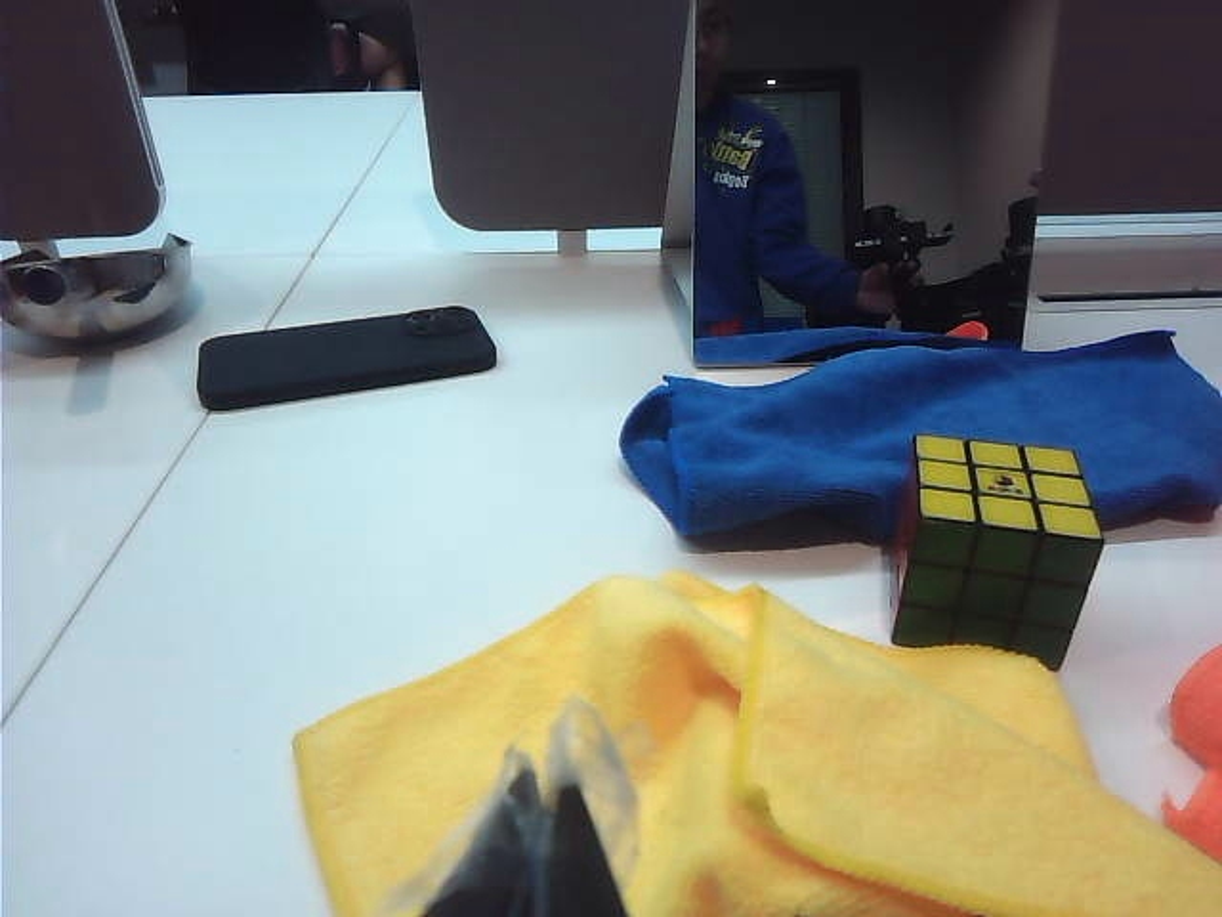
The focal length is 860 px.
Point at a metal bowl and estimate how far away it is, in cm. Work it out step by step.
Position in the image: (90, 297)
Edges: (92, 255), (101, 339)
Apparent size = √((101 − 92)² + (339 − 255)²) = 84 px
Actual size ≈ 5.0 cm
Depth = focal length × actual size / apparent size = 860 × 5.0 / 84 = 51.2 cm
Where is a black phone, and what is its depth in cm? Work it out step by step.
Position in the image: (287, 363)
Edges: (197, 376), (488, 336)
Apparent size = √((488 − 197)² + (376 − 336)²) = 294 px
Actual size ≈ 16.0 cm
Depth = focal length × actual size / apparent size = 860 × 16.0 / 294 = 46.8 cm
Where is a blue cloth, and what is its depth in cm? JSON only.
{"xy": [816, 444], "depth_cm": 40.7}
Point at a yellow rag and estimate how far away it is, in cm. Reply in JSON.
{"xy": [825, 772], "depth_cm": 21.3}
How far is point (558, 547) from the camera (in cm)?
36.2
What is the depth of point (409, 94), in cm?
122.0
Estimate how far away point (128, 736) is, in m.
0.278
